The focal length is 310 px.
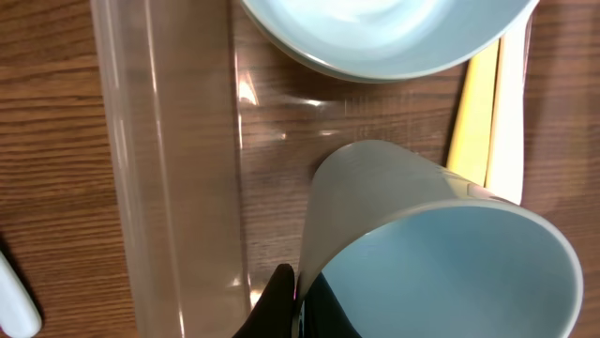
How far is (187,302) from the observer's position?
0.188 meters

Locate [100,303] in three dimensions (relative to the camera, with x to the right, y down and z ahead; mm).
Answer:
(-124, 83, 186)

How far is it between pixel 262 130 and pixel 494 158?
0.129 meters

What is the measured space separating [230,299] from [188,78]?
133 mm

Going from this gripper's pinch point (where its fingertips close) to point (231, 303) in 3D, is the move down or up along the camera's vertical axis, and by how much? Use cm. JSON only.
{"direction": "down", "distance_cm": 4.9}

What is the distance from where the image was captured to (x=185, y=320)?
19.0 cm

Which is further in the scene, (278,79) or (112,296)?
(112,296)

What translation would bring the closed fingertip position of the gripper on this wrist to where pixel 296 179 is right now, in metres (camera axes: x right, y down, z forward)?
(-0.002, -0.028, 0.080)

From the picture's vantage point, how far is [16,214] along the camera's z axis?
174mm

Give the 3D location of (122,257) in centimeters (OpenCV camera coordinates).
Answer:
(-10.7, 5.3, 18.1)

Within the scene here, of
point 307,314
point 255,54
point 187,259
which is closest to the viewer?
point 307,314

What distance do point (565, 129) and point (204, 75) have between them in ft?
0.681

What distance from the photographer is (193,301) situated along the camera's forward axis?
18.8 cm

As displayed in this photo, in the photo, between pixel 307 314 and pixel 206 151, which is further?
pixel 206 151

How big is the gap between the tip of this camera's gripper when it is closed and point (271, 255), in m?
0.092

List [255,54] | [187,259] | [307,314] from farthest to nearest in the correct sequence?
1. [187,259]
2. [255,54]
3. [307,314]

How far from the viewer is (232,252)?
0.182 meters

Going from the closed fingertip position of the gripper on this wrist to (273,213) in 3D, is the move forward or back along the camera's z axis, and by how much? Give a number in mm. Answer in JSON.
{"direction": "forward", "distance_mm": 83}

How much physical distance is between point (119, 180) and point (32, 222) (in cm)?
5.9

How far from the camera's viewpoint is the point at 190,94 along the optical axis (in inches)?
6.49

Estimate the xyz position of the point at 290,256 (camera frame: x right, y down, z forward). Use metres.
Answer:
(-0.007, 0.052, 0.184)

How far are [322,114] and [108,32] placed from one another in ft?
0.396

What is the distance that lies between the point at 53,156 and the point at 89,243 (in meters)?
0.054

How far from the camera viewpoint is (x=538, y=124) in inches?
6.84

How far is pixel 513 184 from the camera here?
0.170 metres

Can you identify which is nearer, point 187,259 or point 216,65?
point 216,65

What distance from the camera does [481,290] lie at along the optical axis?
11.1 centimetres
